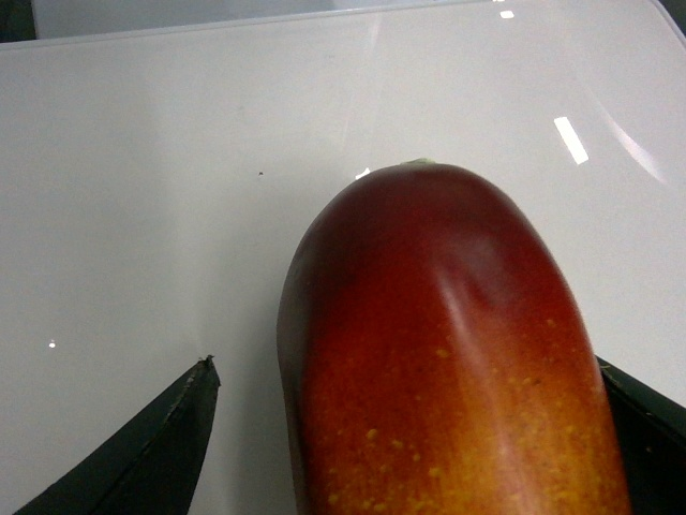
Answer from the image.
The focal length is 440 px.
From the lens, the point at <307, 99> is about 0.151 m away.
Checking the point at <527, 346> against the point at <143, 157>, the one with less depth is the point at <527, 346>.
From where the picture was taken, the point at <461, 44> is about 0.169 m away.
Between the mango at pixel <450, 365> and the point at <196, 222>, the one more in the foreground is the mango at pixel <450, 365>.
